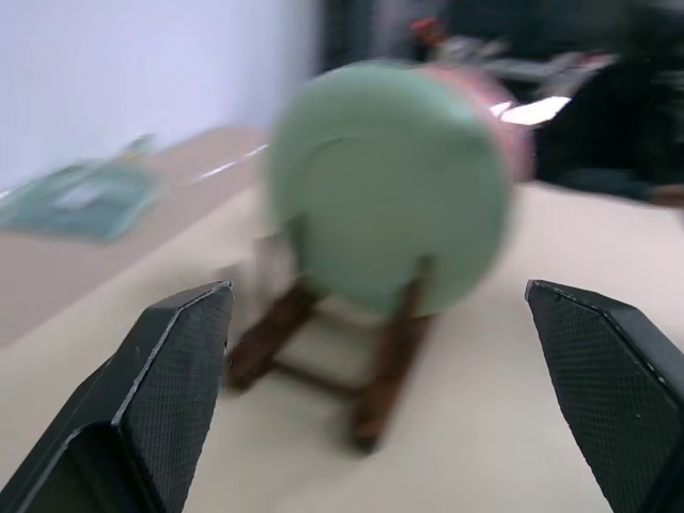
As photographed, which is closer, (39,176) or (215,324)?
(215,324)

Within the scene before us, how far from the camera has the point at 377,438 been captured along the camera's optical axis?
0.815 feet

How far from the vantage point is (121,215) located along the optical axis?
464 mm

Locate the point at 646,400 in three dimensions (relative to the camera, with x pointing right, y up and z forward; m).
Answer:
(0.047, -0.022, 0.063)

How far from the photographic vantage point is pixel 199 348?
0.262ft

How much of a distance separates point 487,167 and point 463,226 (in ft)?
0.126

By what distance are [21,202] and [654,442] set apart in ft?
1.928

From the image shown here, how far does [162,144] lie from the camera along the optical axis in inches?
27.06

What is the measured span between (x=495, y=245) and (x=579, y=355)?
20.0 centimetres

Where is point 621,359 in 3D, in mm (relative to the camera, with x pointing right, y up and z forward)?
(47, -17, 69)

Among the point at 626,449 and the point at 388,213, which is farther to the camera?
the point at 388,213

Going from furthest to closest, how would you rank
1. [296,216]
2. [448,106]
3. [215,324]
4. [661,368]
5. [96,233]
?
[96,233], [296,216], [448,106], [215,324], [661,368]

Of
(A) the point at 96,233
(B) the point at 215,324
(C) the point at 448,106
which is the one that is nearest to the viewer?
(B) the point at 215,324

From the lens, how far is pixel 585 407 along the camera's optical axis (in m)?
0.078

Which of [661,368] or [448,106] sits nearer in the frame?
[661,368]

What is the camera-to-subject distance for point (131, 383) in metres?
0.060

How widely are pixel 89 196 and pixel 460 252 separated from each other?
0.431 m

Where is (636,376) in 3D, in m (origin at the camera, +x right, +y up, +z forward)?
(0.047, -0.019, 0.065)

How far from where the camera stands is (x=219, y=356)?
91mm

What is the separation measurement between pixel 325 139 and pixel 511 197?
0.122 m

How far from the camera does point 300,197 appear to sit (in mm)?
298

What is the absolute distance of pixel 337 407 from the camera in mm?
278
